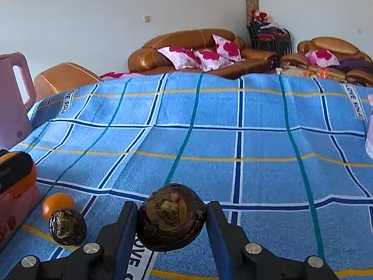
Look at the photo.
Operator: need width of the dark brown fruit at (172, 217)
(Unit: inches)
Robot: 1.6 in
